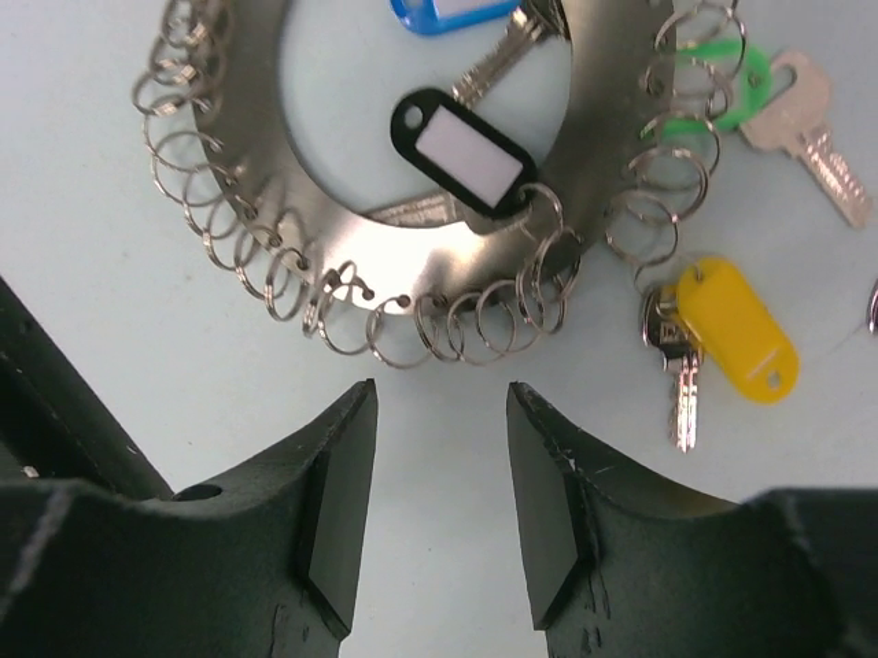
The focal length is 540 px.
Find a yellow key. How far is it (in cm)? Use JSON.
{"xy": [720, 309], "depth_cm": 15.5}
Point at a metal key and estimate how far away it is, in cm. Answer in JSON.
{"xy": [663, 335], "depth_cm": 16.2}
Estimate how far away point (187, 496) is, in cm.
7.3
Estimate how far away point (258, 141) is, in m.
0.165
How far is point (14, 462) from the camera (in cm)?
19.9
